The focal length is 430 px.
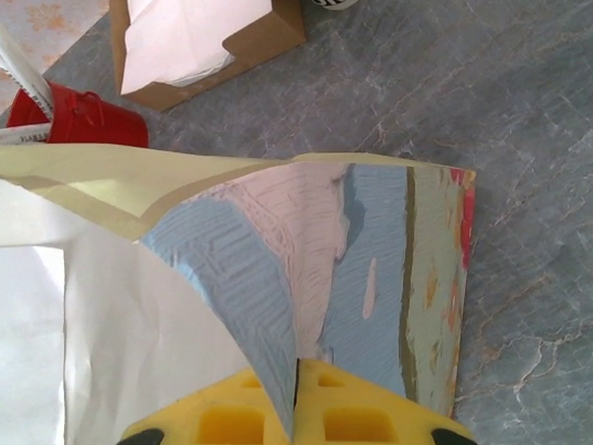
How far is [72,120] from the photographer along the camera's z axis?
0.432 m

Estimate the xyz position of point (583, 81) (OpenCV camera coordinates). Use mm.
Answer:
(194, -96, 289)

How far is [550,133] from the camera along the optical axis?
0.297 m

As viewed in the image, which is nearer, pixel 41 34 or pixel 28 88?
pixel 28 88

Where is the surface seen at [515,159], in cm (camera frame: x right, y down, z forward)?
(15.6, -4.5, 30.7)

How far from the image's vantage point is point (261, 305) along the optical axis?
0.248 ft

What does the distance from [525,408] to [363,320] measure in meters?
0.230

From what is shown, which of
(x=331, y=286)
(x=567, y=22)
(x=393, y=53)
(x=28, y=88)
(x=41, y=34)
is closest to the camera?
(x=331, y=286)

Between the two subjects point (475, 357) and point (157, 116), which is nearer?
point (475, 357)

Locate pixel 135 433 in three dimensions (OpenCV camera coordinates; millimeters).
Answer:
(-24, 31, 63)

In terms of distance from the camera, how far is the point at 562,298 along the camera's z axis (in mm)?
286

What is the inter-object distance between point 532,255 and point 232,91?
12.64 inches

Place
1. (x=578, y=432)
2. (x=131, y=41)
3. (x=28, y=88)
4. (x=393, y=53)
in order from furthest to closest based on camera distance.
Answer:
(x=131, y=41) > (x=28, y=88) > (x=393, y=53) > (x=578, y=432)

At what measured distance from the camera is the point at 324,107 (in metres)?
0.393

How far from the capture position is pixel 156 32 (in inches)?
17.97

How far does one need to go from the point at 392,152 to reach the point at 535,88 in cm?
11.1

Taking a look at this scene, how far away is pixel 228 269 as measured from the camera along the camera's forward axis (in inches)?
2.84

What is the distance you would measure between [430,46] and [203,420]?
0.349 meters

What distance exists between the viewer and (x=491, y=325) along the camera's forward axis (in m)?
0.307

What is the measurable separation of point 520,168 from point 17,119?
499 millimetres

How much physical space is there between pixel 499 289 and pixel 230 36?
0.306 meters

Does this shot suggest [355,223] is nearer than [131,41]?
Yes

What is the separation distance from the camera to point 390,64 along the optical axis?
0.362 m
